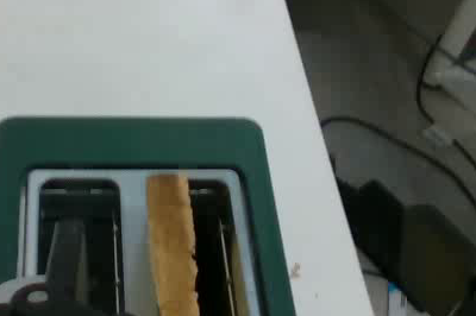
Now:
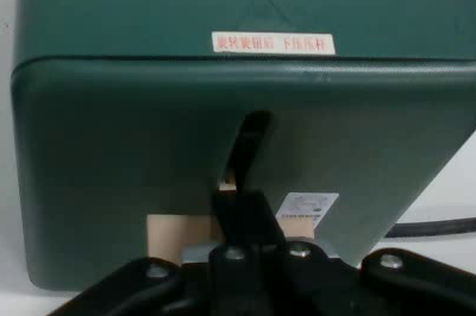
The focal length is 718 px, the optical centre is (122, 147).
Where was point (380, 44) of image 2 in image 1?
out of view
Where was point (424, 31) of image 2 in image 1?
out of view
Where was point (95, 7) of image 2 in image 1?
out of view
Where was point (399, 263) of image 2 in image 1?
out of view
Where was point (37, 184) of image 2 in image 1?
out of view
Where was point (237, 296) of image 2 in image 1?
out of view
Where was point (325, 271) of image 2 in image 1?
out of view
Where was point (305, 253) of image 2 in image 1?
out of view
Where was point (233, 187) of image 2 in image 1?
out of view
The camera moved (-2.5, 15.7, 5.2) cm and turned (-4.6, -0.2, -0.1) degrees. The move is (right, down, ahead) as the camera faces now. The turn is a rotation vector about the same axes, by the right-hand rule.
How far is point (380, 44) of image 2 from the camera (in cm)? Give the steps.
In image 1: out of view, so can't triangulate
Depth ≈ 17.8 cm
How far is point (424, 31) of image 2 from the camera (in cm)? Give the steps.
In image 1: out of view, so can't triangulate
Depth ≈ 18.1 cm
